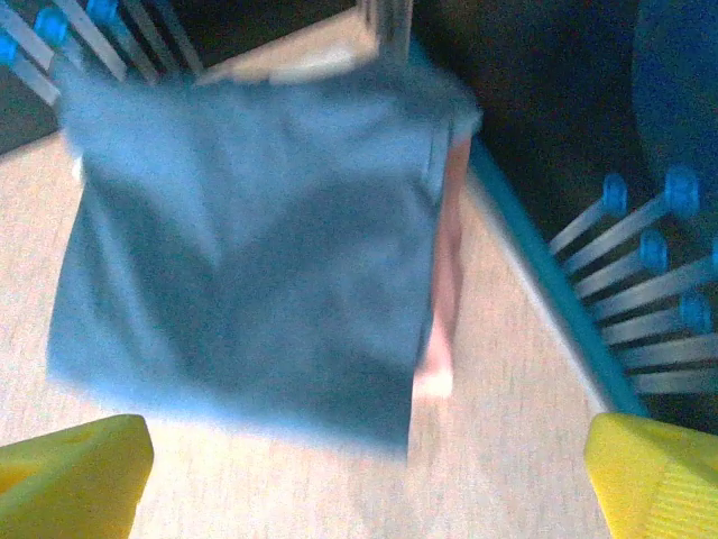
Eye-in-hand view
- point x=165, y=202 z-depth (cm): 27.6
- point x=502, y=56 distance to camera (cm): 27.6
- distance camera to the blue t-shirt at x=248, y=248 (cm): 27.1
